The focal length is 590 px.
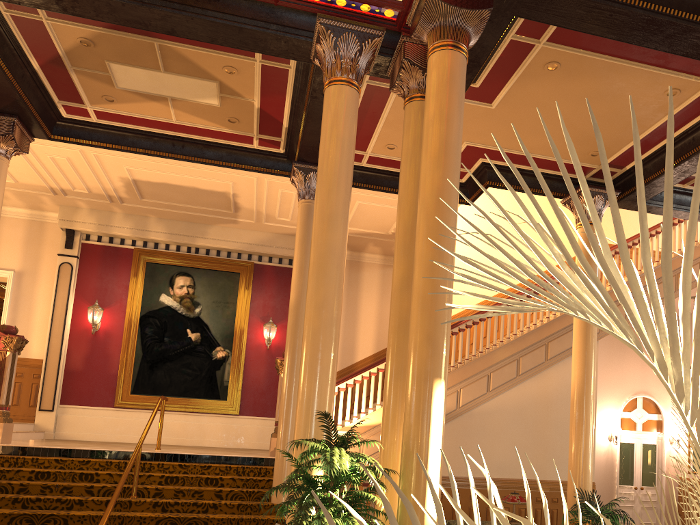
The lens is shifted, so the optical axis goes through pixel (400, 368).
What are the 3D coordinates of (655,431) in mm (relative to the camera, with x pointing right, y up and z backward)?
(7000, -1686, -16002)

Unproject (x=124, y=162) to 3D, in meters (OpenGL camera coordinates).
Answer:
(-4.67, 3.49, -10.07)

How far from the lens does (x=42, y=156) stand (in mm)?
10037

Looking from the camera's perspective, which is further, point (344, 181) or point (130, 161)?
point (130, 161)

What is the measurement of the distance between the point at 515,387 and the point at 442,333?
6.28 metres

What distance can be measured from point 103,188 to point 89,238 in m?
1.91

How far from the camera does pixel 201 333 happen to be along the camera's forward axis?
1303cm

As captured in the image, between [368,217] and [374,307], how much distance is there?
280 cm

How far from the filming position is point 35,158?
33.0ft

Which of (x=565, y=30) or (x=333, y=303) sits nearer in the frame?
(x=333, y=303)

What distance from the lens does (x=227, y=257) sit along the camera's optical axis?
13.4m

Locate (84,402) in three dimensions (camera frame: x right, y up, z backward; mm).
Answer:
(-6483, -705, -12353)

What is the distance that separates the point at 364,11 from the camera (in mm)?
5974

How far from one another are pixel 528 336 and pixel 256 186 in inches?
224

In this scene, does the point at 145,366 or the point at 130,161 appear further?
the point at 145,366

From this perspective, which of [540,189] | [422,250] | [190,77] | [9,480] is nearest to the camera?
[422,250]

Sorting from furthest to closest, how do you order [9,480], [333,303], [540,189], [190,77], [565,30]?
[540,189]
[9,480]
[190,77]
[565,30]
[333,303]

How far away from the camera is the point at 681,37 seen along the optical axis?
18.6 feet

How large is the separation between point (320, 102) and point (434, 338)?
3931mm

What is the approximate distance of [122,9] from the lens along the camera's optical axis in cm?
574

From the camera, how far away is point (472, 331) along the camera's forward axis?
14822 mm

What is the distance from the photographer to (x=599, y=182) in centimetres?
951

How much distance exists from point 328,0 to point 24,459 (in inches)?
280
